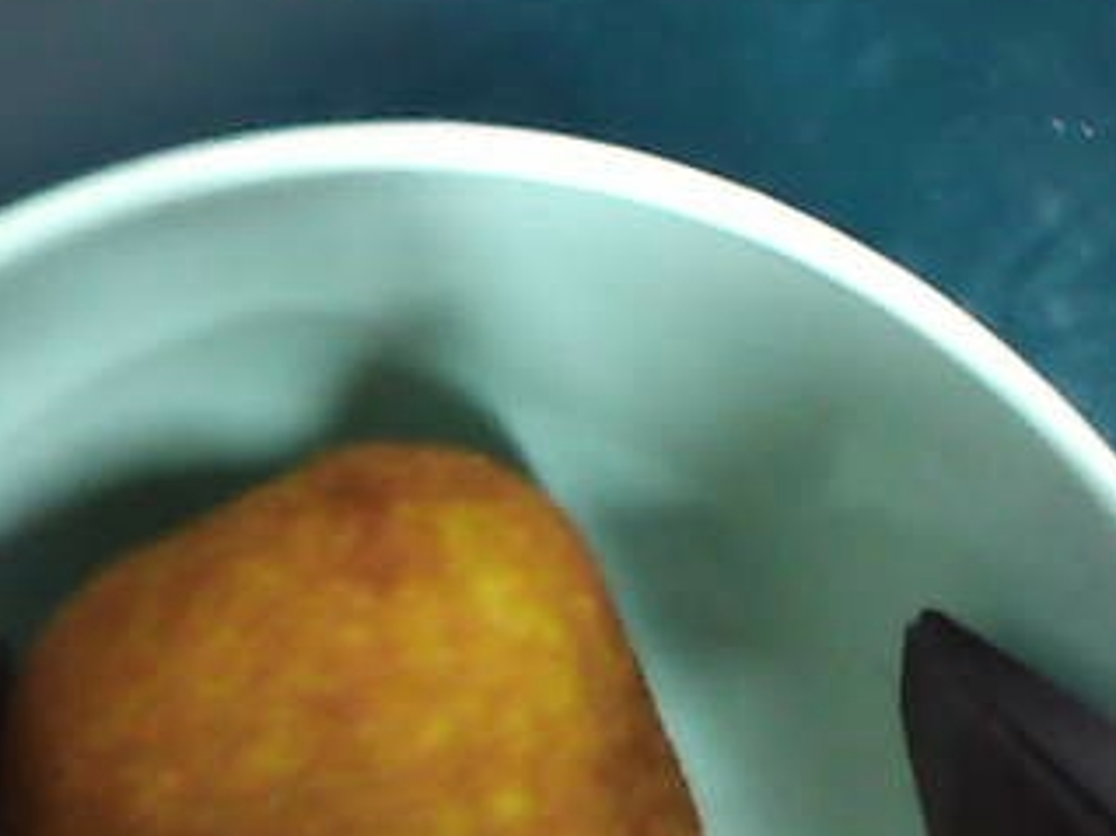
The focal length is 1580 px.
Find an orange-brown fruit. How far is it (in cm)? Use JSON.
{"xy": [369, 792], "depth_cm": 10.5}
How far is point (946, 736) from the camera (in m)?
0.111
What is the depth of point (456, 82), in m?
0.173
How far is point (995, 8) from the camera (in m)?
0.187
